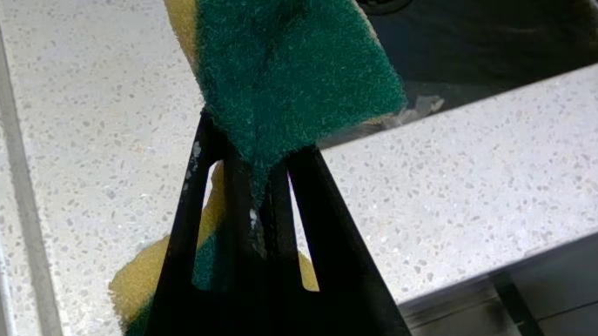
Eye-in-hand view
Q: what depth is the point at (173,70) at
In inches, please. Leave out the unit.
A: 15.3
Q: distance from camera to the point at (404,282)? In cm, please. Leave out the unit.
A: 31.9
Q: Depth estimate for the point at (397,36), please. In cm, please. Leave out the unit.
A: 69.0
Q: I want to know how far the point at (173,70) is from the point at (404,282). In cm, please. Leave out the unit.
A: 20.5
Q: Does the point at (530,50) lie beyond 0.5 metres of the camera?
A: yes
